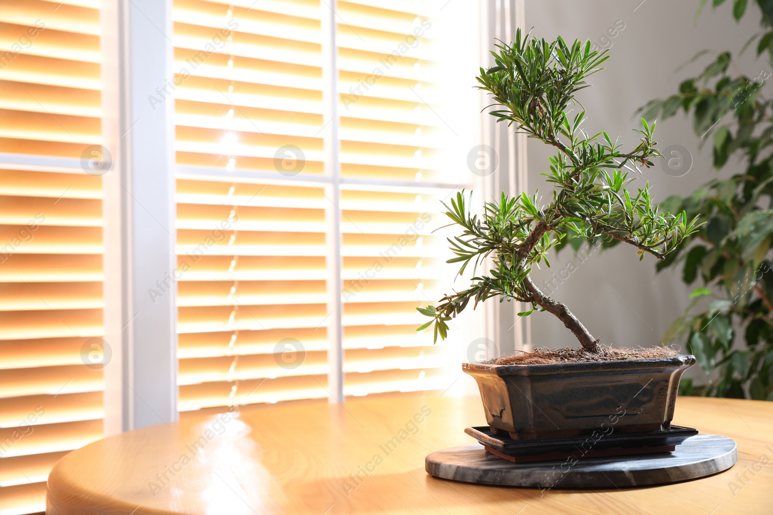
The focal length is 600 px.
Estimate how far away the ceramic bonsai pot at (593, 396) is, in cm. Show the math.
Endpoints: (462, 369), (695, 360)
Physical size ≈ 25.6 cm
Size in pixels = √((695 − 462)² + (369 − 360)²) = 233 px
Distance from the camera = focal length × physical size / size in pixels = 600 × 25.6 / 233 = 65.9 cm
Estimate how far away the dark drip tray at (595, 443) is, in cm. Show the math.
Endpoints: (467, 434), (697, 432)
Physical size ≈ 25.5 cm
Size in pixels = √((697 − 467)² + (434 − 432)²) = 230 px
Distance from the camera = focal length × physical size / size in pixels = 600 × 25.5 / 230 = 66.5 cm
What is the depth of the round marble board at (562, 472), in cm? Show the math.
Endpoints: (427, 470), (737, 458)
Physical size ≈ 32.7 cm
Size in pixels = √((737 − 427)² + (470 − 458)²) = 310 px
Distance from the camera = focal length × physical size / size in pixels = 600 × 32.7 / 310 = 63.3 cm
